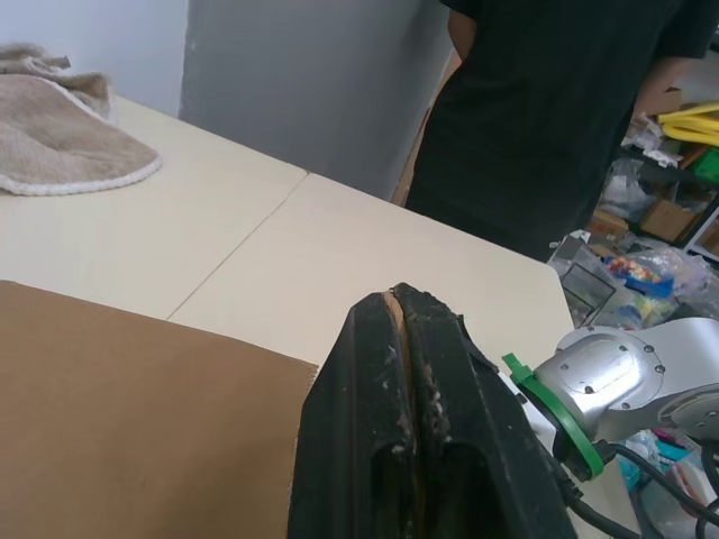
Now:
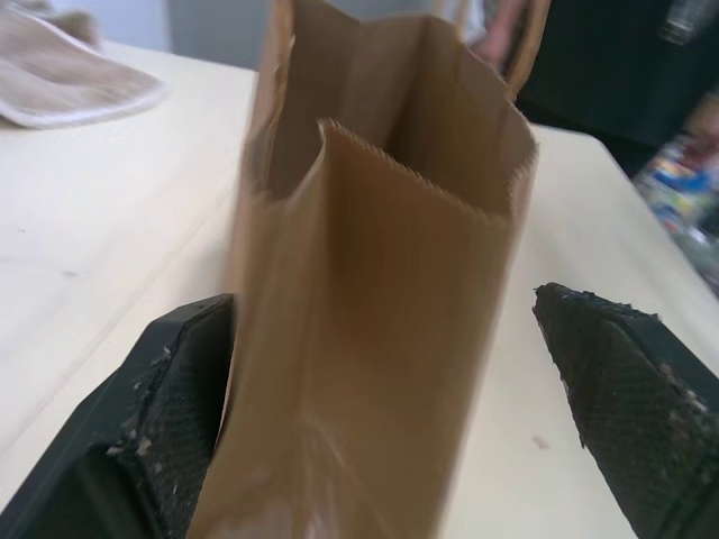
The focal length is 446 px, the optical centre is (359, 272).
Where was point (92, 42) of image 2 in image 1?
[103, 99]
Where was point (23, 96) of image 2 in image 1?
[20, 162]
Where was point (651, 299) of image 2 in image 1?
hidden
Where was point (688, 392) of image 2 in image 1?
on the gripper
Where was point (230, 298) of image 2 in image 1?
on the gripper
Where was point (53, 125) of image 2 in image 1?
[43, 193]
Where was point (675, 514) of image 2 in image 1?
on the gripper
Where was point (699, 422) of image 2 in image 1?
on the gripper
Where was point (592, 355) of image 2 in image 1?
on the gripper
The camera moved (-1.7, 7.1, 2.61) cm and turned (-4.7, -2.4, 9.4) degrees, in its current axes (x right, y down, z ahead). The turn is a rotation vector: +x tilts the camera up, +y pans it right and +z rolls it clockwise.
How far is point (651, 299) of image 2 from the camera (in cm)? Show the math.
Same point in image 1: hidden, so can't triangulate
Depth by eye ≈ 32.9 cm
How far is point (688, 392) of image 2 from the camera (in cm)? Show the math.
Same point in image 1: it moves with the camera, so can't triangulate
Depth by eye ≈ 6.0 cm
